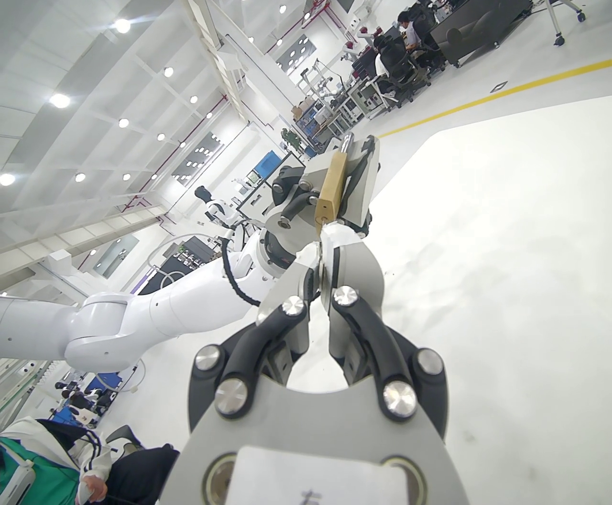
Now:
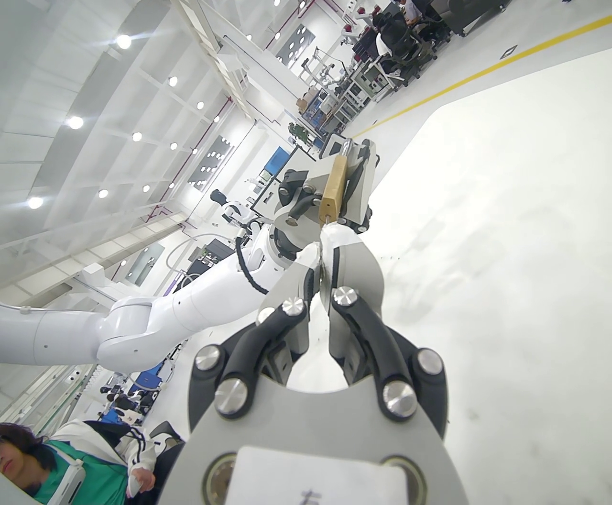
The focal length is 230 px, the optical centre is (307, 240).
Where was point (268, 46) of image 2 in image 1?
[269, 51]
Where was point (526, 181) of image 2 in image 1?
[523, 212]
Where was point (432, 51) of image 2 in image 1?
[427, 77]
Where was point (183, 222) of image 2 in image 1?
[162, 215]
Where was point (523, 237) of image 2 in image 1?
[520, 265]
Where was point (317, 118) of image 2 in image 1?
[310, 127]
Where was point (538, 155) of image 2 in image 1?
[535, 188]
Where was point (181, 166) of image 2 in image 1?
[167, 158]
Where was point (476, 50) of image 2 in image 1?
[467, 82]
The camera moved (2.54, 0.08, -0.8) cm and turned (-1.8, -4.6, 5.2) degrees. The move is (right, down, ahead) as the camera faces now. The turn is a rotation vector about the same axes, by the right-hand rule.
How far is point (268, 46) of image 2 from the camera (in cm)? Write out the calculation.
Match in image 1: (269, 51)
Lens distortion: too large to triangulate
Depth by eye: about 490.4 cm
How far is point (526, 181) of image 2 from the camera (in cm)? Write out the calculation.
Match in image 1: (523, 212)
Lens distortion: too large to triangulate
Depth by eye: about 24.4 cm
